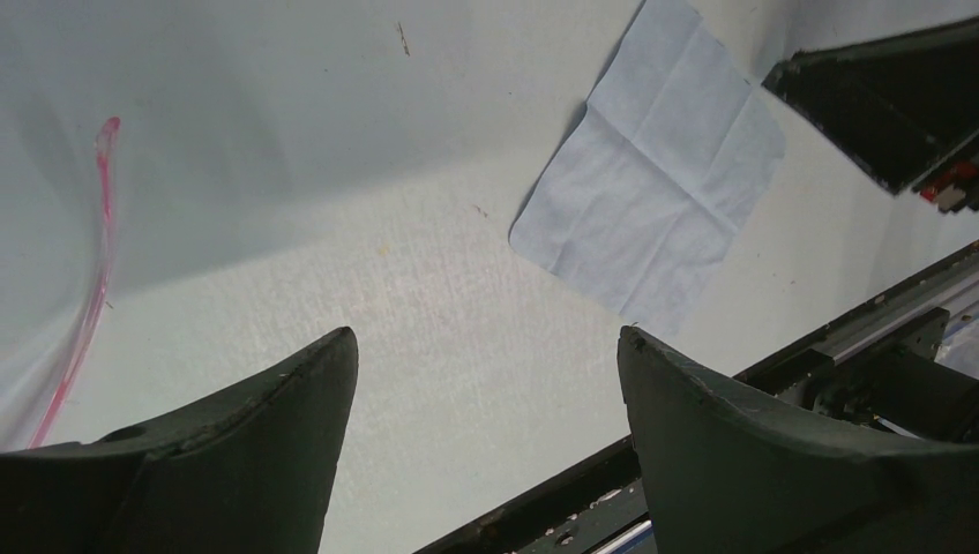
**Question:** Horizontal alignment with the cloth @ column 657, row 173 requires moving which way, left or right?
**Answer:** Confirmed: right.

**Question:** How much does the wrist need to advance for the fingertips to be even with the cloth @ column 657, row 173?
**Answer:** Still 11.3 centimeters.

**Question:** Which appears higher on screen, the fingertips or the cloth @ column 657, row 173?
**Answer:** In the picture, the cloth @ column 657, row 173 appears higher than the fingertips.

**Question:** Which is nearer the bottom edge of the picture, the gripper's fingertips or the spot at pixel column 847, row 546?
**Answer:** The spot at pixel column 847, row 546 is nearer the bottom of the picture than the gripper's fingertips.

